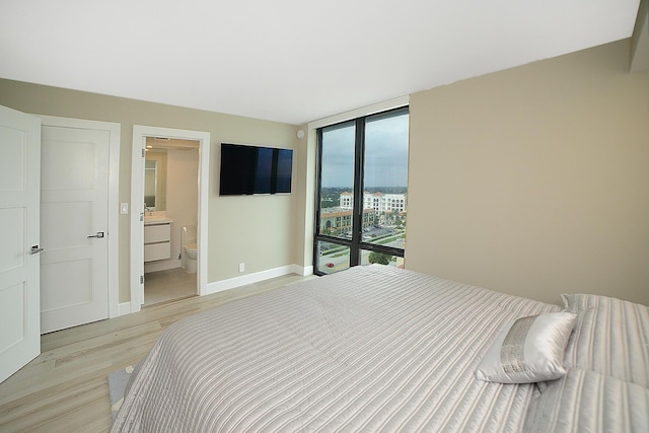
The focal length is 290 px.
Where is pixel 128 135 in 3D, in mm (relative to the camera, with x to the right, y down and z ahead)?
(-2215, -916, 3303)

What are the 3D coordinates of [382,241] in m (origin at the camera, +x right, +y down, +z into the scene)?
(0.77, 0.34, 3.89)

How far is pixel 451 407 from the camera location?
978 mm

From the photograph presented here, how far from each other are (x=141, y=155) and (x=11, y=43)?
1.43 meters

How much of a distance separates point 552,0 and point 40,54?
3.45m

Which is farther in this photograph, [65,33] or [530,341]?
[65,33]

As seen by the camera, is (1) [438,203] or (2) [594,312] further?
(1) [438,203]

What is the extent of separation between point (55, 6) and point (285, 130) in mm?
3168

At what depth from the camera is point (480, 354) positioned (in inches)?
51.1

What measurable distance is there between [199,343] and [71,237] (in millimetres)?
2660

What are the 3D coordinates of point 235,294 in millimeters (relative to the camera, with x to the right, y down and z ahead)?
(-1211, 1066, 3994)

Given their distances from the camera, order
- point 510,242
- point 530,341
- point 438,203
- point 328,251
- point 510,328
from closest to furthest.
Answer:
1. point 530,341
2. point 510,328
3. point 510,242
4. point 438,203
5. point 328,251

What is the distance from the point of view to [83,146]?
304cm

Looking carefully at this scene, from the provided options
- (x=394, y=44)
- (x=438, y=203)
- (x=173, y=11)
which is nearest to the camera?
(x=173, y=11)

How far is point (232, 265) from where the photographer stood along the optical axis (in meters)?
4.27

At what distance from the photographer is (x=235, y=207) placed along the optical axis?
13.9 feet

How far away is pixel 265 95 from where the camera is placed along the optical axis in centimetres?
324

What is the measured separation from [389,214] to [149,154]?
4.36 meters

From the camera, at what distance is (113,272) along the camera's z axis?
3277mm

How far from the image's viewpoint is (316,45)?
6.82 ft

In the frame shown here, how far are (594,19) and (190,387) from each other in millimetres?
2890

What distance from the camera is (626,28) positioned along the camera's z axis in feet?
6.06

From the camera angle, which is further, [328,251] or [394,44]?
[328,251]
